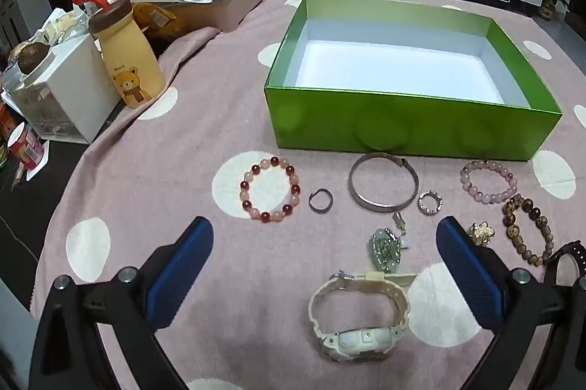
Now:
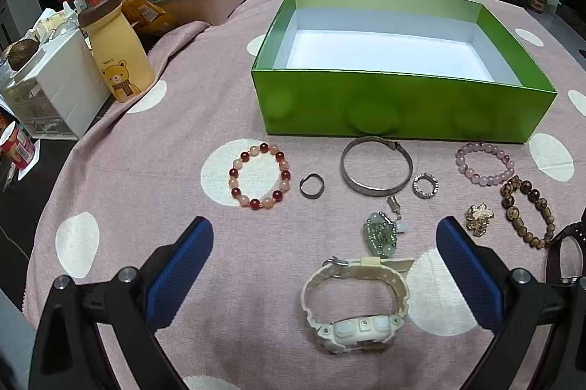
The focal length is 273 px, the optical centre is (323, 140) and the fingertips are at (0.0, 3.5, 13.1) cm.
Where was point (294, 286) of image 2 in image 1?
[300, 297]
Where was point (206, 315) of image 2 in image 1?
[215, 321]
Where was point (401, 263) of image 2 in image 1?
[403, 278]
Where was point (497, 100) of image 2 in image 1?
[503, 120]
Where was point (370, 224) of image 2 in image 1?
[376, 240]
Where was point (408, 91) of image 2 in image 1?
[416, 111]
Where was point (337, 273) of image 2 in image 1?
[343, 285]
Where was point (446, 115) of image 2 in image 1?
[452, 133]
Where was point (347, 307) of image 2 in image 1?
[351, 319]
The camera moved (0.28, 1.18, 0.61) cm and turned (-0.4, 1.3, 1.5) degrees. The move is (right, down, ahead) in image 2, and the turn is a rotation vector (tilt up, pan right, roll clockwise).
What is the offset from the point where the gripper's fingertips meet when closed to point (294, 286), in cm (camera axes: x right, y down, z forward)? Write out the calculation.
Match in image 1: (300, 297)
Lens distortion: too large to triangulate
Depth ≈ 16.5 cm
Right of the camera ≈ -2.0 cm
Down from the camera ≈ 9.9 cm
From the fingertips = (right, down, depth) - fingertips = (-2.0, 9.9, 16.5) - (0.0, 3.5, 13.1) = (-2.0, 6.4, 3.4) cm
If I closed now, would that point be between the fingertips? no
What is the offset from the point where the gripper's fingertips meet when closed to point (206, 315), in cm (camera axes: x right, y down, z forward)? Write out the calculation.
Match in image 1: (215, 321)
Lens distortion: too large to triangulate
Depth ≈ 14.7 cm
Right of the camera ≈ -8.1 cm
Down from the camera ≈ 12.1 cm
From the fingertips = (right, down, depth) - fingertips = (-8.1, 12.1, 14.7) - (0.0, 3.5, 13.1) = (-8.1, 8.6, 1.6) cm
If I closed now, would that point be between the fingertips? no
